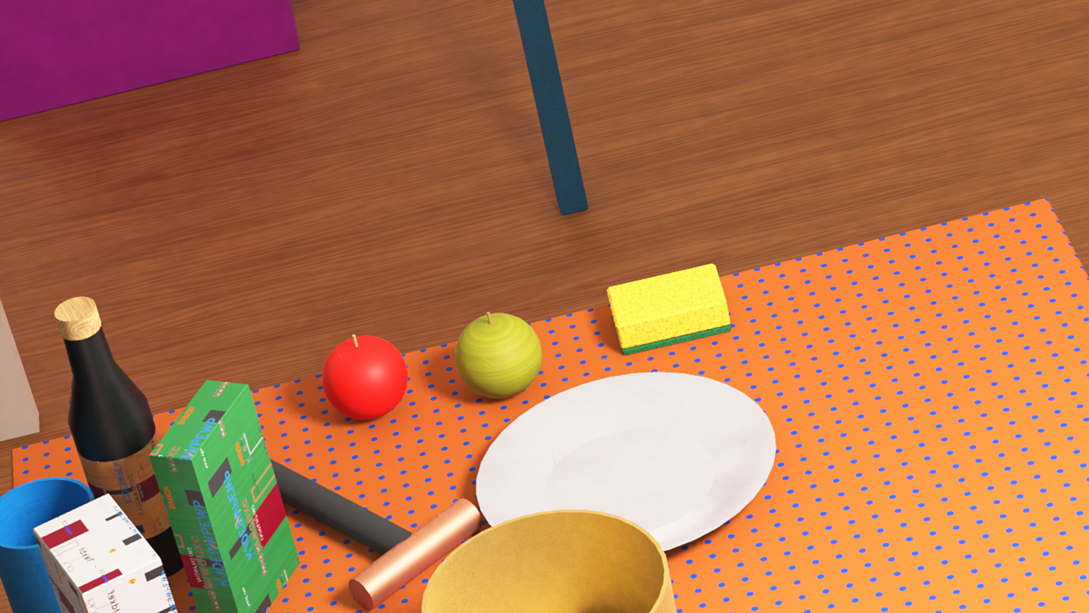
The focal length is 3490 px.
I'd like the distance from the camera to the box seen at column 225, row 502. Report lengths in m. Leave out the unit.
2.5
Determine the distance from the plate seen at column 633, row 455 to the box seen at column 225, row 502. Report lengths in m. Leave out the unit.
0.3
Give me the range from the camera to the hammer seen at column 379, row 534. Report lengths in m. Leave out the unit.
2.6
